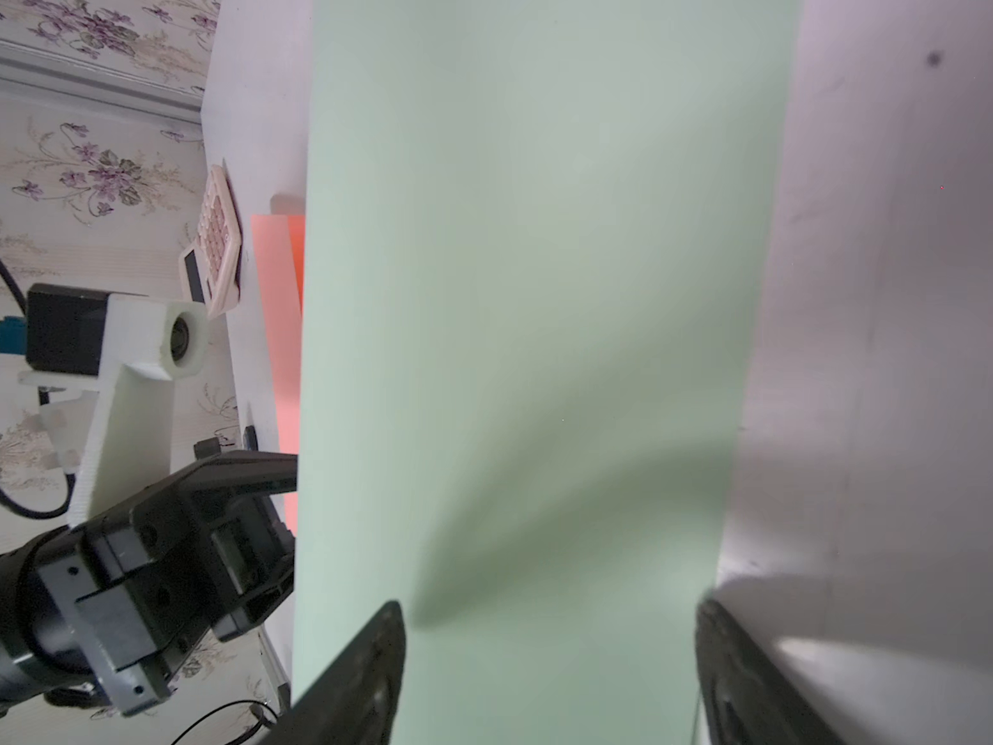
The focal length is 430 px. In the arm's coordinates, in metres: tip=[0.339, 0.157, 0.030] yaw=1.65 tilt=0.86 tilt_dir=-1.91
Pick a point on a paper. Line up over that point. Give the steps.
Paper: at (544, 150)
Where the gripper would land: (627, 571)
Offset right in the picture ≈ -0.001 m
Offset up in the picture ≈ 0.092 m
Picture right, in the arm's axes = (cos(yaw), sin(yaw)) = (cos(1.65), sin(1.65)) = (-0.079, 0.997)
Picture up, in the arm's axes = (-sin(yaw), cos(yaw)) = (-0.997, -0.079)
Move = offset right × picture right + offset up × picture up = -0.001 × (-0.079, 0.997) + 0.092 × (-0.997, -0.079) = (-0.092, -0.008) m
New position = tip + move = (0.339, 0.157) + (-0.092, -0.008) = (0.247, 0.149) m
Distance to move = √((-0.092)² + (-0.008)²) = 0.092 m
Lined up before the move (within 0.02 m)? 0.092 ≥ 0.02, so no
